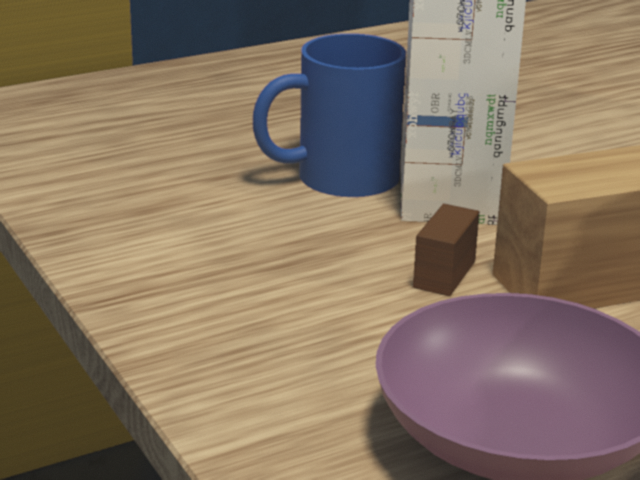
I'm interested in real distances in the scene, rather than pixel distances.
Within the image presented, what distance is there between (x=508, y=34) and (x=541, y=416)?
25.1cm

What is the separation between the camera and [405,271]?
80.5cm

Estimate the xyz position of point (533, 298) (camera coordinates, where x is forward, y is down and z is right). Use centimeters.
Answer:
(70.1, 3.1, 11.2)

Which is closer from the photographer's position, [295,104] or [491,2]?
[491,2]

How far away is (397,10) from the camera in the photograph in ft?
10.558

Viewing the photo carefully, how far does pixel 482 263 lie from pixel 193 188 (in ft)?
0.686

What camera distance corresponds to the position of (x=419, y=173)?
0.847 m

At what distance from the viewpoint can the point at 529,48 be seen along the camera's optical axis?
45.85 inches

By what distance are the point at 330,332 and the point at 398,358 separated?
3.17 inches

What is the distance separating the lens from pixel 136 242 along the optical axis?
0.831 m

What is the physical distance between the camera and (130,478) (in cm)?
191.1

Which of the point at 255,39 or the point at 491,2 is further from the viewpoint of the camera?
the point at 255,39

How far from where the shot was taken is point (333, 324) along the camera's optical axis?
2.459 ft

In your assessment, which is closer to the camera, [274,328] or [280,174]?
[274,328]

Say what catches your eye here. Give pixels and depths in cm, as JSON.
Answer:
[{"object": "mug", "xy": [343, 114], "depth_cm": 86.7}, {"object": "bowl", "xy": [516, 385], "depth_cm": 69.2}]

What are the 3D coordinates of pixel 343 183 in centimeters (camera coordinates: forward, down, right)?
(89.0, -3.8, 1.6)

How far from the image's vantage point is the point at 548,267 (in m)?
0.744

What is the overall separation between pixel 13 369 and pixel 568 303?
126.9 centimetres
